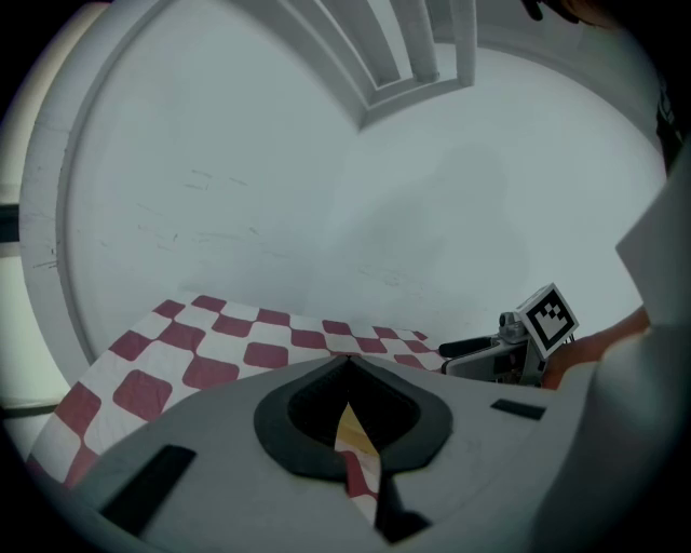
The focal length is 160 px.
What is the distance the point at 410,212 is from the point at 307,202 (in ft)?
1.417

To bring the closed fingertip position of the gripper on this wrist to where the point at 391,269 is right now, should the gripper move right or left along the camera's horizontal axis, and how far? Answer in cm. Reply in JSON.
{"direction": "right", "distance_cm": 18.0}

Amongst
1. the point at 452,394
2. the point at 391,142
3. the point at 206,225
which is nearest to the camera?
the point at 452,394

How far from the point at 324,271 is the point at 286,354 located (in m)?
0.567

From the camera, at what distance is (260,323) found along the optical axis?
357 mm

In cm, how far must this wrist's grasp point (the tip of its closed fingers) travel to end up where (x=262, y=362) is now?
24.1

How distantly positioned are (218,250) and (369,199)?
0.629 meters

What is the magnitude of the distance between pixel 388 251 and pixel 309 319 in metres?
0.430

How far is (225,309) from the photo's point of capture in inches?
13.60

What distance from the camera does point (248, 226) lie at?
1.540 ft

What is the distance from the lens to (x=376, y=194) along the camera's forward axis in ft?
2.240

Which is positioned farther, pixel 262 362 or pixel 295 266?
pixel 295 266

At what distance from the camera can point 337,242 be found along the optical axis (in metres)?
0.789

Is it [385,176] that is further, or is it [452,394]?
[385,176]

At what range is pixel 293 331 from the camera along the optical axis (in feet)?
1.237

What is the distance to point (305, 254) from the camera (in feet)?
2.460

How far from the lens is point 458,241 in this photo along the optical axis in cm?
54.7

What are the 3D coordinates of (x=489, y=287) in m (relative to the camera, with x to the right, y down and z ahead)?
(0.538, 0.044, 0.500)

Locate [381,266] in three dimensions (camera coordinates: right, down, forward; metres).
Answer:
(0.150, -0.043, 0.695)

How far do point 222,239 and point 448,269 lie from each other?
0.784m

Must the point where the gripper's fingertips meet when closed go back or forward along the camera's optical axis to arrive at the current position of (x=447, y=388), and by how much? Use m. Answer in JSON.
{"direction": "back", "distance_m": 0.054}

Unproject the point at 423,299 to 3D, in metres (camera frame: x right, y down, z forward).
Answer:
(0.310, 0.095, 0.621)

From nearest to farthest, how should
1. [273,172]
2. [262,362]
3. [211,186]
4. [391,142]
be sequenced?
[262,362] < [211,186] < [273,172] < [391,142]

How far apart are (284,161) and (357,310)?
0.681m

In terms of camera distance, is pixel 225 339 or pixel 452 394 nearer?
pixel 452 394

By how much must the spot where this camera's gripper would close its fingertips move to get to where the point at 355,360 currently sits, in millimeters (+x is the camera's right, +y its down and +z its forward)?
(-3, -1, -14)

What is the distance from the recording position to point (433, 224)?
585 millimetres
